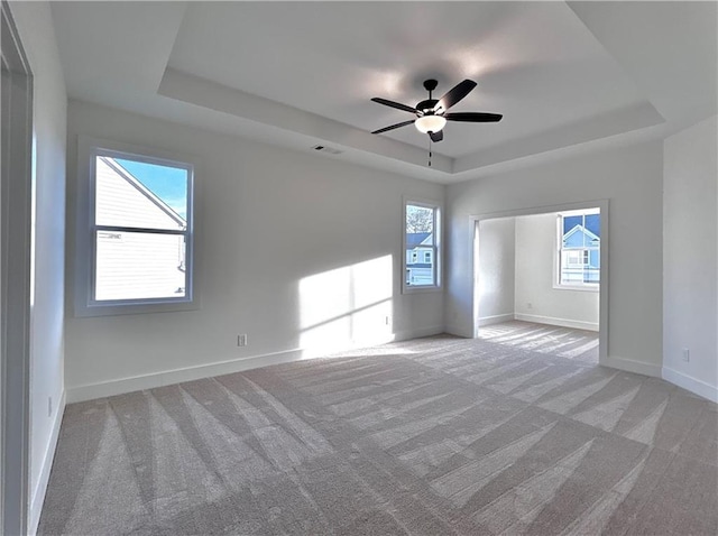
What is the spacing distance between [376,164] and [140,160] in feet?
9.51

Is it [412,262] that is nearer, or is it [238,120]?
[238,120]

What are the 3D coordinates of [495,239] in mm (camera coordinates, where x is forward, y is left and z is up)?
(7441, -2886, 606)

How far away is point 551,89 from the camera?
3.28m

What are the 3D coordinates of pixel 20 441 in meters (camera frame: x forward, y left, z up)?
(1.48, 1.43, -0.73)

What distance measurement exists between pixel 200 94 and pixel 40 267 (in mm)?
2068

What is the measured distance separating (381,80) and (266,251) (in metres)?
2.27

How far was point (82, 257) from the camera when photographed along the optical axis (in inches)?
124

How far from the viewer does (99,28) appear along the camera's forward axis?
7.18ft

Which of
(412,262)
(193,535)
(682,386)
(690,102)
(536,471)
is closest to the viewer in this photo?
(193,535)

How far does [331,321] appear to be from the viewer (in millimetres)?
4867

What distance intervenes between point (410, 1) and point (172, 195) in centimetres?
285

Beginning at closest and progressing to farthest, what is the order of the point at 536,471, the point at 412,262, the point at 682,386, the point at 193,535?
the point at 193,535 < the point at 536,471 < the point at 682,386 < the point at 412,262

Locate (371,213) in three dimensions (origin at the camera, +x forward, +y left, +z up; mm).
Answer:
(5277, -194, 817)

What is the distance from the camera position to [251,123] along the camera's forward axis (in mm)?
3605

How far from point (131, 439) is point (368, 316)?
335 centimetres

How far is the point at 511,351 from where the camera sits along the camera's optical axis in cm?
504

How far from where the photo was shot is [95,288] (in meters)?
3.22

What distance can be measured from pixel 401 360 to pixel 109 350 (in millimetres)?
3153

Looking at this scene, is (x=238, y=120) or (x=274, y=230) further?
(x=274, y=230)

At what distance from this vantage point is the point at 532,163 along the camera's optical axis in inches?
192

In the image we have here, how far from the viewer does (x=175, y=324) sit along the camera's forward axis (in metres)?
3.63
